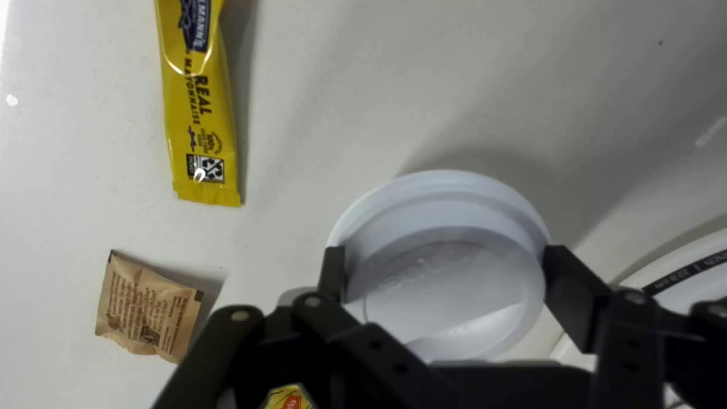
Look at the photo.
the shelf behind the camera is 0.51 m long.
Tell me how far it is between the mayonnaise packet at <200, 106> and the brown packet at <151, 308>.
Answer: 112 millimeters
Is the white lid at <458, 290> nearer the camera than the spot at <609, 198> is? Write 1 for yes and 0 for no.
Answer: 1
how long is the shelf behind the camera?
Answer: 0.51 m
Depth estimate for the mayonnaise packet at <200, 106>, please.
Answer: 159 millimeters
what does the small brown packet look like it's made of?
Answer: paper
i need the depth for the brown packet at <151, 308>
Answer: 214 millimeters
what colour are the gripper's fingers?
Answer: the gripper's fingers are black.
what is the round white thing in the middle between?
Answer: the two gripper fingers
